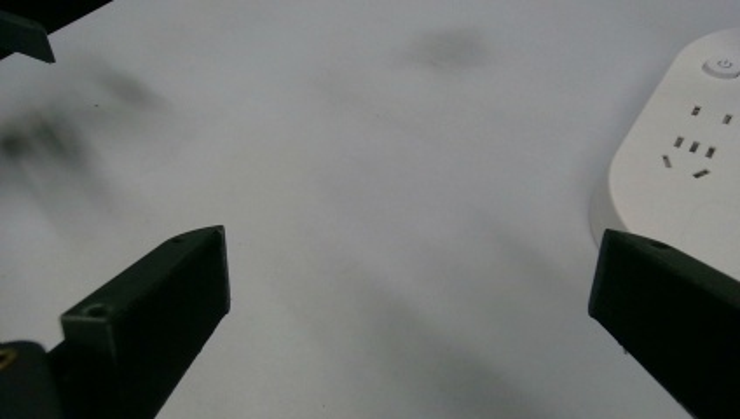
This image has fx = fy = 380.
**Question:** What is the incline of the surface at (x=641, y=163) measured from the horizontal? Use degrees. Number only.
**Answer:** 2

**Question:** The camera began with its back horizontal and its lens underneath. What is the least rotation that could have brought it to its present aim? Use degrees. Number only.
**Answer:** 35

